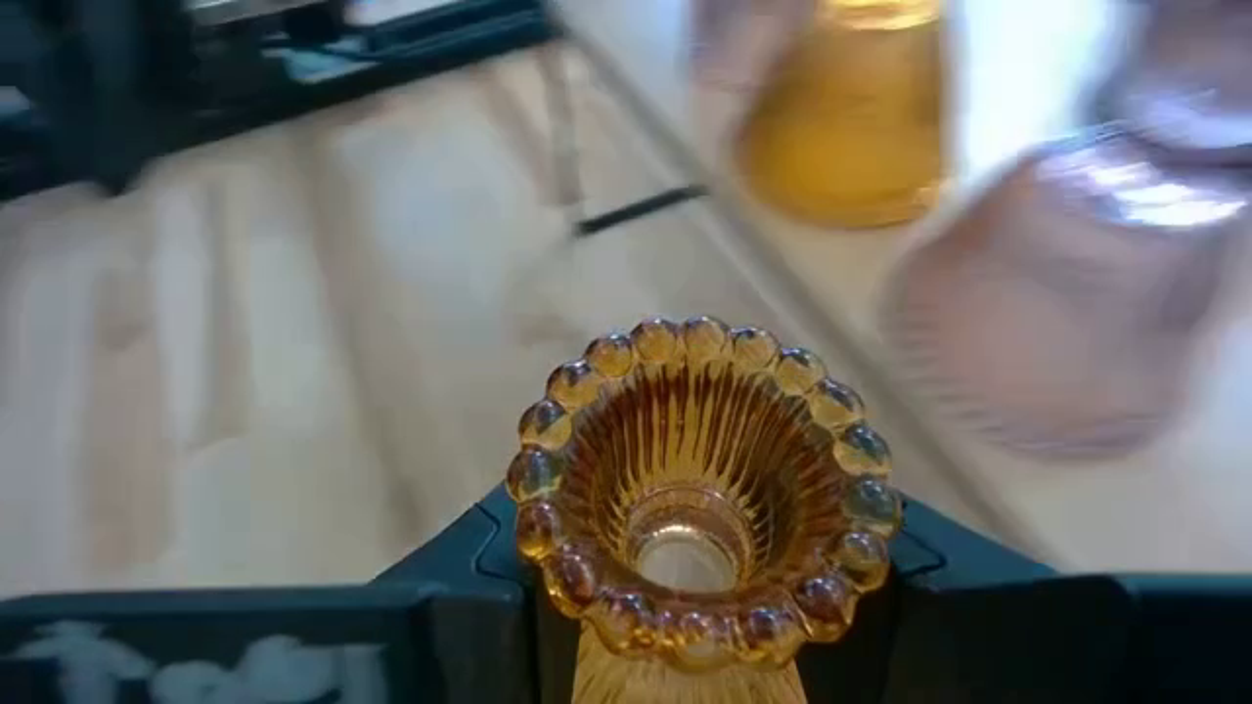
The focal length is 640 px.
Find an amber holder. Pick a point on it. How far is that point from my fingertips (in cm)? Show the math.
Where the fingertips would meet: pixel (683, 460), depth: about 10.9 cm
Amber holder: pixel (701, 448), depth: about 8.3 cm
Forward = object depth - fingertip depth = 8.3 - 10.9 = -2.6 cm
Right of the fingertips: about 0.0 cm
Down from the fingertips: about -0.6 cm
Distance = sqrt(forward^2 + right^2 + down^2) = sqrt((-2.6)^2 + 0.0^2 + (-0.6)^2) = 2.7 cm
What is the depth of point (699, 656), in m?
0.060
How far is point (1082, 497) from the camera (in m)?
0.132
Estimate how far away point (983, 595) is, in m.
0.054
